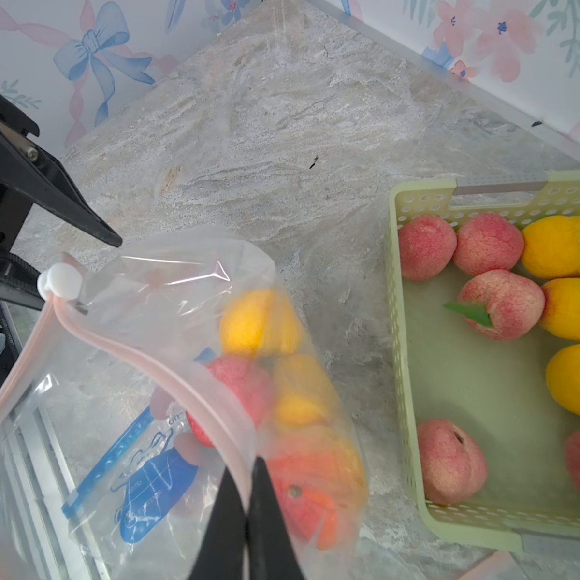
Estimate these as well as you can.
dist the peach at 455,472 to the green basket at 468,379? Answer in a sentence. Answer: The peach at 455,472 and the green basket at 468,379 are 4.3in apart.
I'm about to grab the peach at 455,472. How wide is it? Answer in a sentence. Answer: The real width of the peach at 455,472 is roughly 2.0in.
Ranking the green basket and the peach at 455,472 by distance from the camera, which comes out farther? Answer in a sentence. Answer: Of the green basket and the peach at 455,472, the more distant from the viewpoint is the green basket.
